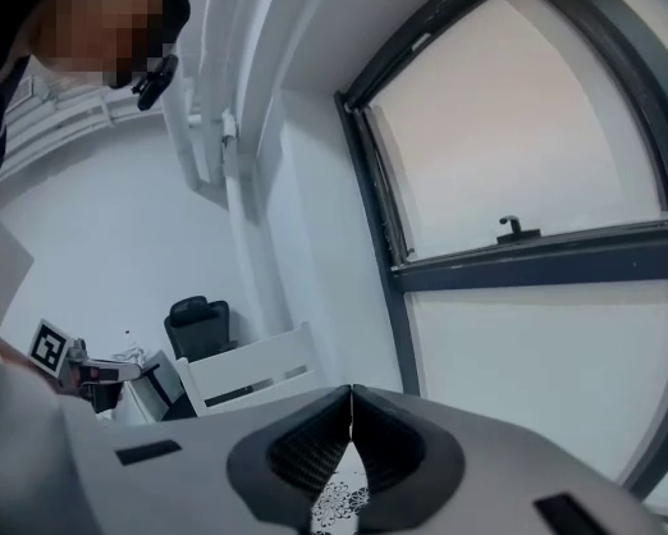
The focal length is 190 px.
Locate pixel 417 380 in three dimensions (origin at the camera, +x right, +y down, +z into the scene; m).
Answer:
(0.355, 0.485, 0.695)

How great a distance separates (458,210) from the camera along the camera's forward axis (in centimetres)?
48.4

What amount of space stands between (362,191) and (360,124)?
0.287m

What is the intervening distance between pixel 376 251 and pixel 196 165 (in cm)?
143.2

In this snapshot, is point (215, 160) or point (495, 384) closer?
point (495, 384)

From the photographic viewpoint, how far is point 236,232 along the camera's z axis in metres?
1.075

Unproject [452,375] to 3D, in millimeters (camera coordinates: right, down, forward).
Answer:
(433, 395, 565)

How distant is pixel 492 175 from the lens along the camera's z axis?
380 mm

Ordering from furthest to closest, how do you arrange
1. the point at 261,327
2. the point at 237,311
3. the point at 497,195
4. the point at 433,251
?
1. the point at 237,311
2. the point at 261,327
3. the point at 433,251
4. the point at 497,195

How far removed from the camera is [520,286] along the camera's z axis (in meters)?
0.322

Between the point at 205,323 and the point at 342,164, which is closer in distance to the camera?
the point at 342,164

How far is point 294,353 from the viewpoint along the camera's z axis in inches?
18.74

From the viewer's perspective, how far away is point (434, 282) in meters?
0.549

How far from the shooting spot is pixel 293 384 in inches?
17.95

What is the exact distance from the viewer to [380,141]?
68.4 centimetres

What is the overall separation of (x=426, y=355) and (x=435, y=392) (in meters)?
0.181

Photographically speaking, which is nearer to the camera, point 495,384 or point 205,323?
point 495,384

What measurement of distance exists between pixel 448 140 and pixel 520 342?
605mm

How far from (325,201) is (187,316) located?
1.203 metres

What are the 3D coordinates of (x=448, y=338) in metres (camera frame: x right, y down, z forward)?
(0.395, 0.242, 0.570)

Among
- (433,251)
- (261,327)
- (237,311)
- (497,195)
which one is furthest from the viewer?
(237,311)

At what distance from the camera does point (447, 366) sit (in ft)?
1.915

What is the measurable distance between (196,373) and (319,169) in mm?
721
